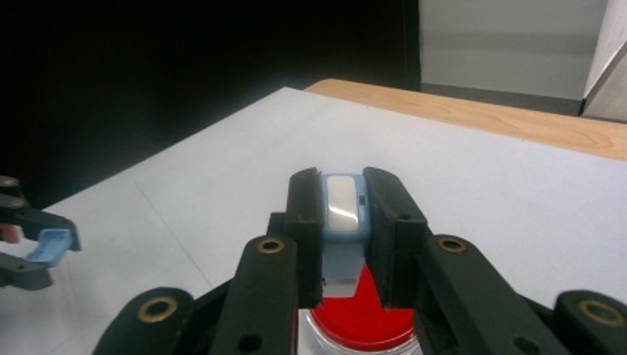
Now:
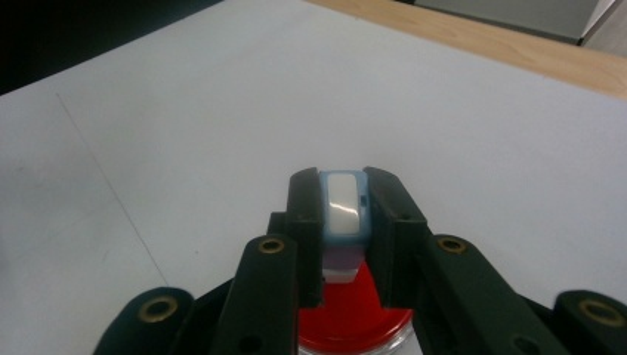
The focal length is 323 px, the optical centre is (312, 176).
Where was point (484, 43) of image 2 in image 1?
[475, 117]
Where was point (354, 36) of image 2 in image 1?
[366, 120]
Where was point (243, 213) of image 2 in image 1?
hidden
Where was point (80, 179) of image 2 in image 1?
[159, 245]
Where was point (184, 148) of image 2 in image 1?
[238, 216]
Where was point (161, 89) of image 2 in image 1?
[216, 172]
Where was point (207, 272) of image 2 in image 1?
hidden
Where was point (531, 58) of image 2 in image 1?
[515, 125]
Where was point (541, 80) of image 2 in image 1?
[521, 143]
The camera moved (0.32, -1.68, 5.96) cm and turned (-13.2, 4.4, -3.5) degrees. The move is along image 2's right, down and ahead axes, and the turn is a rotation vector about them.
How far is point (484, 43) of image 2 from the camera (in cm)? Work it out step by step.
In image 1: (475, 117)
Lens distortion: small
Corrected for the turn = (475, 117) rotated by (13.2, -4.4, 3.5) degrees = (460, 49)
Disparity in x = 460 - 484 = -24 px
Pixels from centre = 460 - 312 = 148 px
Depth = (focal length * move right - pixels from centre * move ahead) / disparity = (323 * 0.32 - 148 * 5.96) / (-24) = (103.36 - 882.08) / (-24) = -778.72 / (-24) = 32.4 cm
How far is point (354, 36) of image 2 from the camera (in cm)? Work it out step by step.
In image 1: (366, 120)
Lens distortion: small
Corrected for the turn = (366, 120) rotated by (13.2, -4.4, 3.5) degrees = (349, 43)
Disparity in y = 43 - 36 = 7 px, too small to triangulate
Estimated depth ~ 33.1 cm
